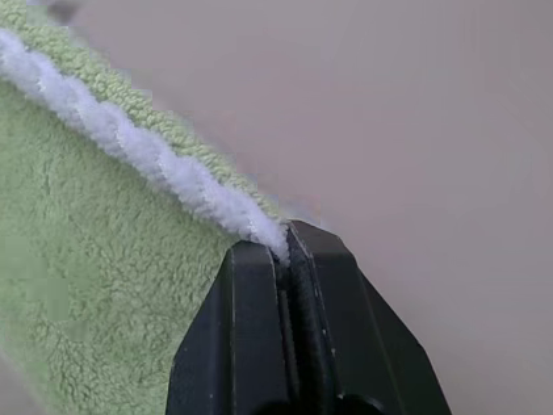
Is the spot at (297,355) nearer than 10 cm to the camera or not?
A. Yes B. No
A
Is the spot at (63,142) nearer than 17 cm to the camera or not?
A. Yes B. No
A
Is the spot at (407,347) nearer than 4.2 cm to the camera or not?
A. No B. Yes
A
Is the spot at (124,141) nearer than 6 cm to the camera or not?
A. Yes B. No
B
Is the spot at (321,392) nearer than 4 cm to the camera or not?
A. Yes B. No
B
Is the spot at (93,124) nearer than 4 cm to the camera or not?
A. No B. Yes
A
